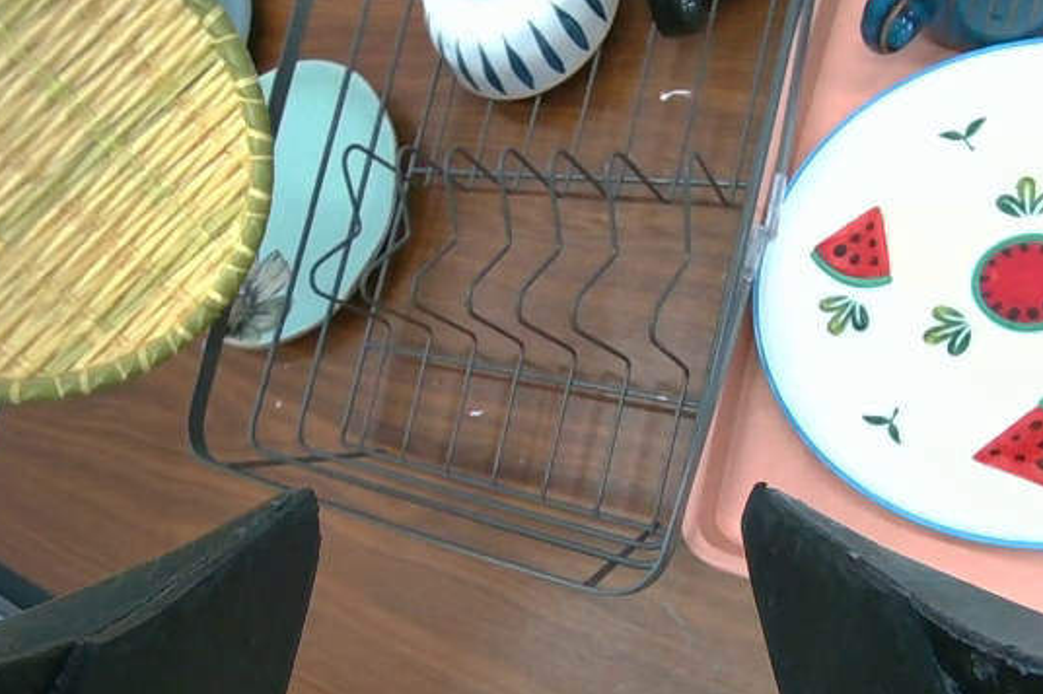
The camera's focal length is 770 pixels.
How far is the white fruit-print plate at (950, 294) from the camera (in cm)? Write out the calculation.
Physical size ≈ 19.7 cm
Opposite edges: (948, 63), (948, 533)
Size in pixels = 533 − 63 = 470 px
Depth = focal length × physical size ÷ size in pixels = 770 × 19.7 ÷ 470 = 32.3 cm
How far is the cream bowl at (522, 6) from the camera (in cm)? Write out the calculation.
Physical size ≈ 10.1 cm
Opposite edges: (425, 16), (613, 16)
Size in pixels = 613 − 425 = 188 px
Depth = focal length × physical size ÷ size in pixels = 770 × 10.1 ÷ 188 = 41.4 cm
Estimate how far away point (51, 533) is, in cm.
58.9
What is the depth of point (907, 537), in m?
0.318
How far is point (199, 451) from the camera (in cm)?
37.1
